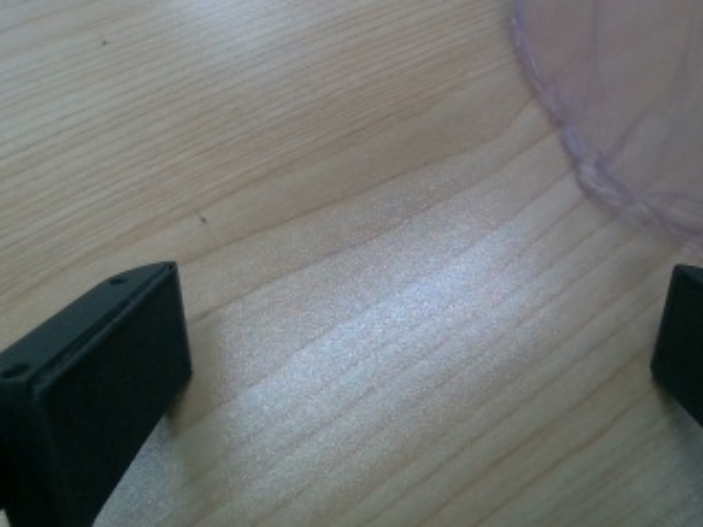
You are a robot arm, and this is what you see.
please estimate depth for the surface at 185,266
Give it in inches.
~4.3 inches

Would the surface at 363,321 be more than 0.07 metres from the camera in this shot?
yep

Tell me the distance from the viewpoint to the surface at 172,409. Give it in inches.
~3.8 inches

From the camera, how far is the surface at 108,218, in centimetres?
~11.6 centimetres

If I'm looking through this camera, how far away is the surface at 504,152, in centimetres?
~12.0 centimetres

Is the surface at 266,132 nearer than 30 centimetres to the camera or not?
yep

